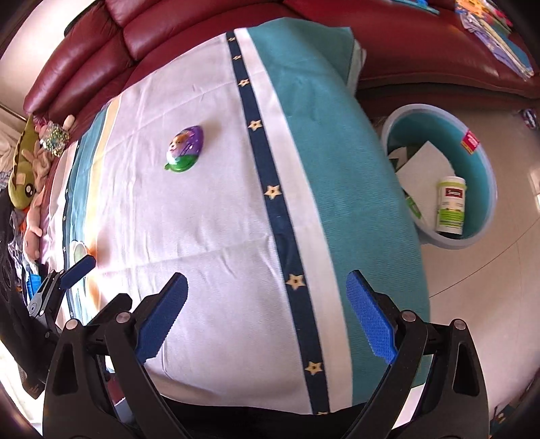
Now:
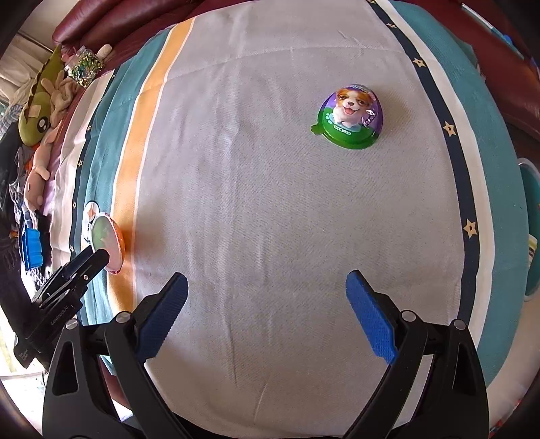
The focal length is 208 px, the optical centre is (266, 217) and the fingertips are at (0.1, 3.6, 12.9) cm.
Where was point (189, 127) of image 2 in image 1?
[116, 183]
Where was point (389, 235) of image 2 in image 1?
[201, 217]
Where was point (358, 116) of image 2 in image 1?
[176, 152]
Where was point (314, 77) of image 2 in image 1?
[170, 132]
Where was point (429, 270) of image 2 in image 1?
[234, 234]
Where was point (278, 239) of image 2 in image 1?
[151, 234]
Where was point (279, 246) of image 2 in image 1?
[152, 238]
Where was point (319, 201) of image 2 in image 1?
[166, 207]
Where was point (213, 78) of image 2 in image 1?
[126, 148]
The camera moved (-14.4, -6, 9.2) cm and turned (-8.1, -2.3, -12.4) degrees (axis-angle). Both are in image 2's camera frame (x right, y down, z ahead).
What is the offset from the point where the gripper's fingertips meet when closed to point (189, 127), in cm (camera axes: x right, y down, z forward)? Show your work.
Match in image 1: (116, 183)
Lens distortion: too large to triangulate
Estimated depth ≈ 18.7 cm
Right of the camera ≈ -7.8 cm
Down from the camera ≈ -9.1 cm
Offset = (right, down, depth) − fingertips = (-7.8, -9.1, 18.7) − (0.1, 3.6, 12.9) = (-7.9, -12.7, 5.8) cm
If I closed now, would that point be between the fingertips? no
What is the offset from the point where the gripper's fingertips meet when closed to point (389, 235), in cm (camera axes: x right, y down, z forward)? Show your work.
Match in image 1: (201, 217)
Lens distortion: too large to triangulate
Estimated depth ≈ 12.9 cm
Right of the camera ≈ 8.8 cm
Down from the camera ≈ 1.2 cm
Offset = (right, down, depth) − fingertips = (8.8, 1.2, 12.9) − (0.1, 3.6, 12.9) = (8.7, -2.4, 0.0) cm
If I closed now, would that point be between the fingertips? no
